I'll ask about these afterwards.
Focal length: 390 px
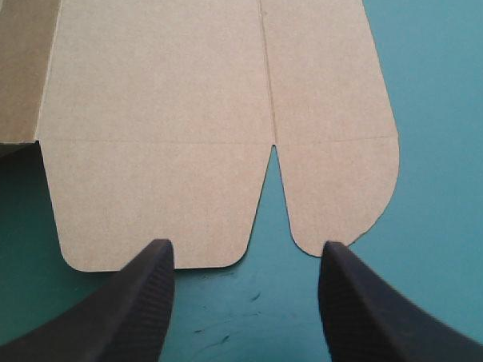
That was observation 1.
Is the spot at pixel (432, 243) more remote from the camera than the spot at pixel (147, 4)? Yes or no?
No.
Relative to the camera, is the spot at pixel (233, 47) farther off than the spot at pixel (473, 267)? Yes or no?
Yes.
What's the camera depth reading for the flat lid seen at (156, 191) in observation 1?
29.3 centimetres.
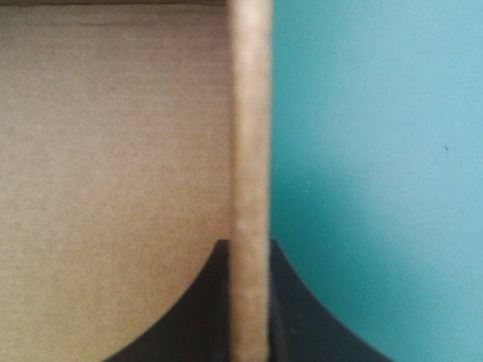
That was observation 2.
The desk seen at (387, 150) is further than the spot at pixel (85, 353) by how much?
10.5 centimetres.
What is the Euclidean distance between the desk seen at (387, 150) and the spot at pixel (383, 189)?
2.8 centimetres.
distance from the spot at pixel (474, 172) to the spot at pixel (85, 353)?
24.8 centimetres.
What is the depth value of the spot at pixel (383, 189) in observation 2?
27.6 centimetres.
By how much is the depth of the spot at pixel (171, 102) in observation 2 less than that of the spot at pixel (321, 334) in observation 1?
11.0 centimetres.
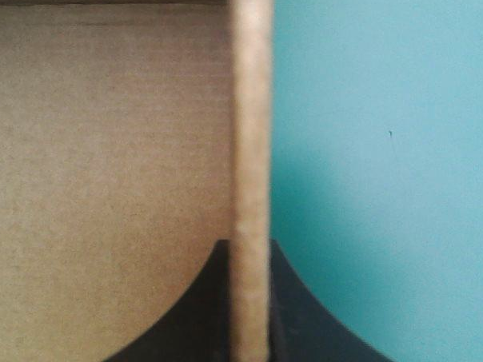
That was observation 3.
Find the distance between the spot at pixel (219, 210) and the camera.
15.9 centimetres.
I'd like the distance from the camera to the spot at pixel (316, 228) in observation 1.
29.1 centimetres.
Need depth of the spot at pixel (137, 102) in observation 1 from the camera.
32.4 centimetres.
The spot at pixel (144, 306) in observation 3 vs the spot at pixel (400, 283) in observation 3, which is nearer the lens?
The spot at pixel (144, 306) in observation 3.
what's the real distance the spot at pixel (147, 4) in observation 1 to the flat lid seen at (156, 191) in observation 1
19.6 centimetres.
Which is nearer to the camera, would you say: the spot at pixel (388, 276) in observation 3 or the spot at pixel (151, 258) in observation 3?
The spot at pixel (151, 258) in observation 3.
